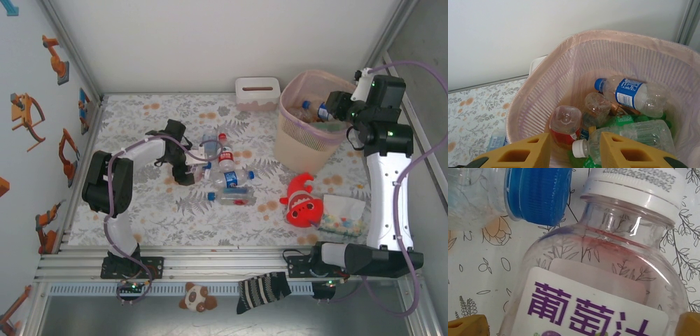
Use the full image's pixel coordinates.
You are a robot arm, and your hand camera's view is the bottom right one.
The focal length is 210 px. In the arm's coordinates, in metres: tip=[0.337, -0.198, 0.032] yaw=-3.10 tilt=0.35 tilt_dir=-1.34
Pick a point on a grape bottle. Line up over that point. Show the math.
Grape bottle: at (594, 272)
Going straight down, the gripper lands at: (582, 324)
Gap right in the image ≈ 0.006 m
Gap up in the image ≈ 0.029 m
Image right, in the arm's axes = (cos(yaw), sin(yaw)) = (cos(-3.10), sin(-3.10)) = (-0.999, -0.042)
Image up, in the arm's axes = (-sin(yaw), cos(yaw)) = (0.042, -0.999)
Move = gap right × image right + gap up × image up = 0.006 × (-0.999, -0.042) + 0.029 × (0.042, -0.999) = (-0.005, -0.029) m
Goal = tip + move = (0.337, -0.198) + (-0.005, -0.029) = (0.332, -0.227) m
Length of the move = √((-0.005)² + (-0.029)²) = 0.029 m
Lined up already (within 0.02 m)? 0.029 ≥ 0.02, so no
